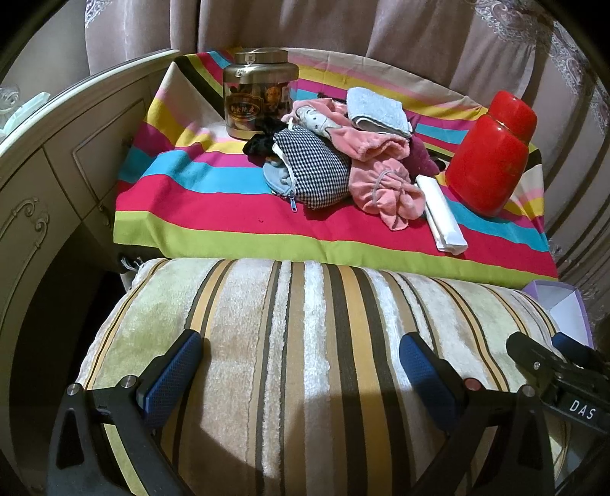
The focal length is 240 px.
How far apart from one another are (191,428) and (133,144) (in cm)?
40.1

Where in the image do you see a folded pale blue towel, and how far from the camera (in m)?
(378, 111), 0.275 m

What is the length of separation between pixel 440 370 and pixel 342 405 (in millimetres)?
48

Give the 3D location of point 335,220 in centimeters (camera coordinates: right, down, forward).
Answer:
(4.0, -4.9, 26.9)

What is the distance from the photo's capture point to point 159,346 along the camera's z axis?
11.0 centimetres

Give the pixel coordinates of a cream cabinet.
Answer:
(46, 183)

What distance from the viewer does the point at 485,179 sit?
10.72 inches

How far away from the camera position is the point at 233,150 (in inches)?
14.03

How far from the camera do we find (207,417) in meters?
0.084

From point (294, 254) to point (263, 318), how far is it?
0.363 feet

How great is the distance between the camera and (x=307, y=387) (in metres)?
0.102

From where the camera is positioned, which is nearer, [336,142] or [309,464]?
[309,464]

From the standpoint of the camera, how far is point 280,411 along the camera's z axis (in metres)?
0.091

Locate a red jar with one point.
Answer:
(492, 153)

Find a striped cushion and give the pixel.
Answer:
(305, 343)

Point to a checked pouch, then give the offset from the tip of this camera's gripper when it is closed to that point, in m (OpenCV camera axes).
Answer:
(317, 172), offset (0.017, -0.134, 0.113)

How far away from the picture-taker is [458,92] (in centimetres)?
48.2

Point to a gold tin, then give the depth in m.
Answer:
(259,94), 0.313 m

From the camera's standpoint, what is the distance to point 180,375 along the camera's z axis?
0.085m

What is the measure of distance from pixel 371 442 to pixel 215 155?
0.404 meters

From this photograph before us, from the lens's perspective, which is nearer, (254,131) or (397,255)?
(397,255)

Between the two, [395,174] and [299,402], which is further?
[395,174]

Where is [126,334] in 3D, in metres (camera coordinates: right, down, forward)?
(-0.109, 0.044, 0.111)
